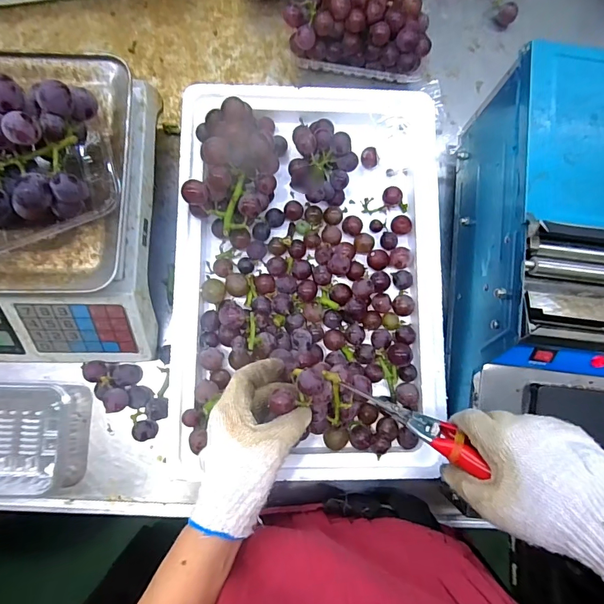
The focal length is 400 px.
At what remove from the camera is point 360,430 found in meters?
0.449

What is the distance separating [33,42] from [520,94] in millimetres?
601

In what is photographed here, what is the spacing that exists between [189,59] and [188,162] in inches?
7.03

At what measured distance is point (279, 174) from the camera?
49.6 centimetres

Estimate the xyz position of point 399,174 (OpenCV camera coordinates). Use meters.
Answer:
(0.124, -0.161, 0.513)

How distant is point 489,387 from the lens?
386mm

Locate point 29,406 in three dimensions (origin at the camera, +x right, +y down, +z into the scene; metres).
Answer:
(-0.307, 0.118, 0.454)

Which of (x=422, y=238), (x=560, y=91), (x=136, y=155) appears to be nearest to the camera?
(x=560, y=91)

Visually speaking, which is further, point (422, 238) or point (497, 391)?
point (422, 238)

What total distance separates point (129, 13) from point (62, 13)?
94 millimetres

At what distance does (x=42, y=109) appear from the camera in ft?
1.087

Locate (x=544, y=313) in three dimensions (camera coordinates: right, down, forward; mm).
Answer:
(198, 10, 330)

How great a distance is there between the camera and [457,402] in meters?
0.436

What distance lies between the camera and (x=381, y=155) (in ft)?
1.655

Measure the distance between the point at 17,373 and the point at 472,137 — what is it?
60.8 cm

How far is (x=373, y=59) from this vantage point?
51.4 centimetres

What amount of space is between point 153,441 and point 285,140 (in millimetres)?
388

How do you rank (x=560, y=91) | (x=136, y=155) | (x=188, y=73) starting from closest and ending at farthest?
(x=560, y=91)
(x=136, y=155)
(x=188, y=73)

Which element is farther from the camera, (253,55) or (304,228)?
(253,55)

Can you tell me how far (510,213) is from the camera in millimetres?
373

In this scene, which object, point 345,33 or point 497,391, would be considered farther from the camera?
point 345,33

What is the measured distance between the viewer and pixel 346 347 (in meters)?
0.471

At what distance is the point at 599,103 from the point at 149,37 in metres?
0.535
